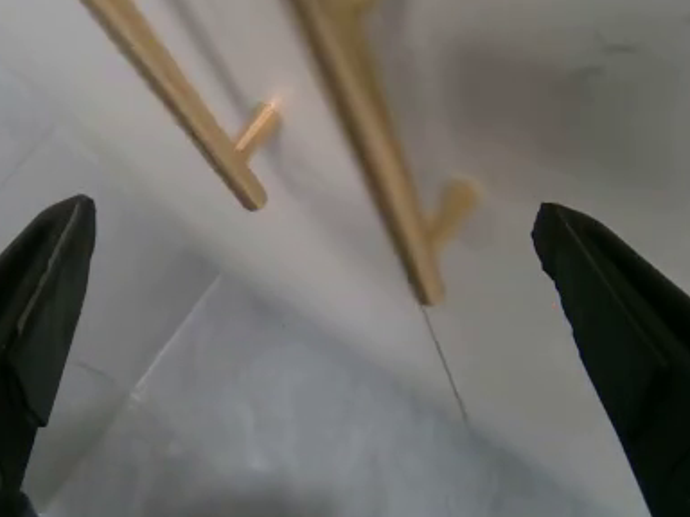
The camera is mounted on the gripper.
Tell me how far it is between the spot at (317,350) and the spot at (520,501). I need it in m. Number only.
0.303
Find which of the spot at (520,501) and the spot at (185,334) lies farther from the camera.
spot at (185,334)
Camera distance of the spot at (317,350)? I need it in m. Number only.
0.826
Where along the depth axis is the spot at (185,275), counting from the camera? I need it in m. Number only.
0.850
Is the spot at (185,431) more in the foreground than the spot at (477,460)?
No
